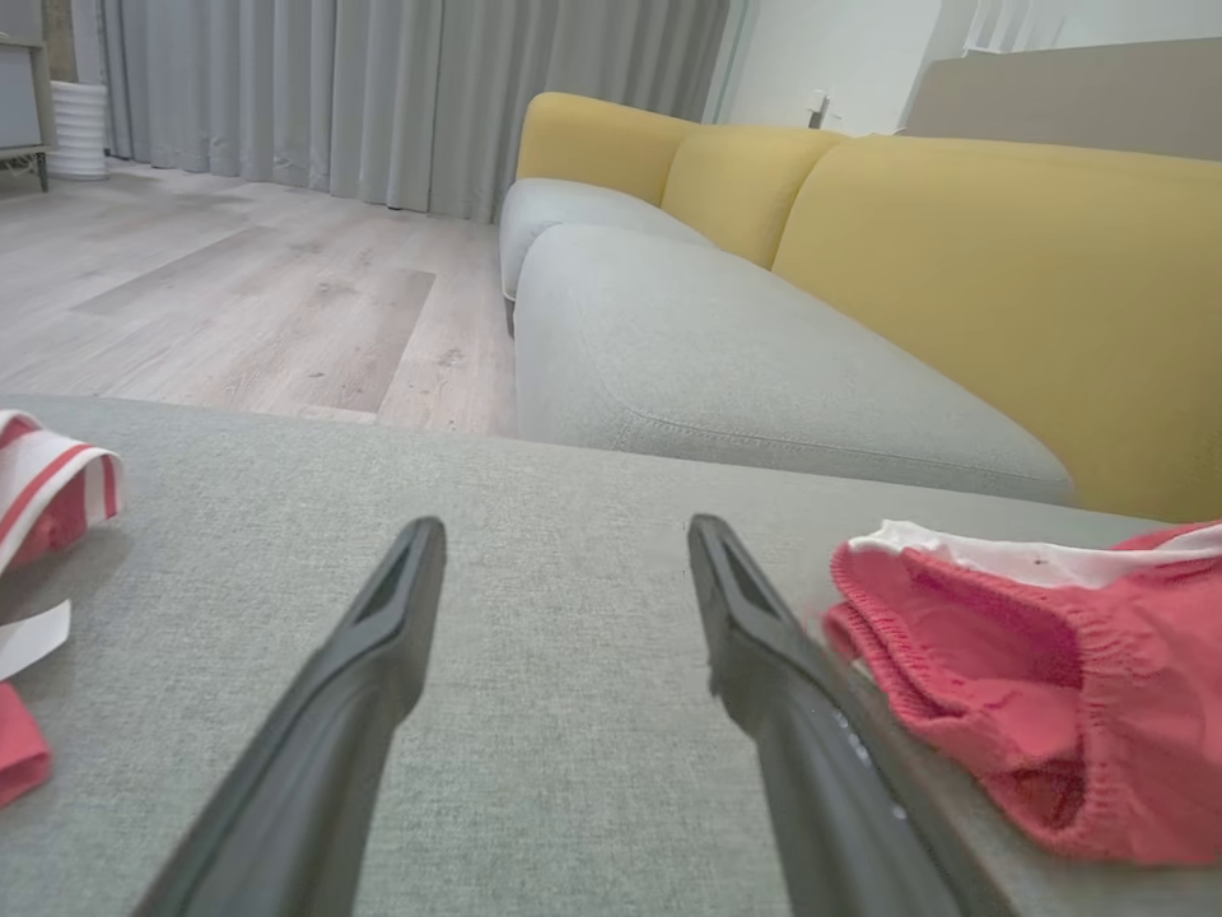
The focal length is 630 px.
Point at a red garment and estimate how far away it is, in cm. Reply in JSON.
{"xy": [1137, 676], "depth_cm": 16.7}
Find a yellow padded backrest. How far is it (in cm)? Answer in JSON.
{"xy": [1130, 291], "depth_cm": 67.3}
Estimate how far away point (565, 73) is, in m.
3.133
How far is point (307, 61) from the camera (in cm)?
298.3
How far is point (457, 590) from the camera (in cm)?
23.5
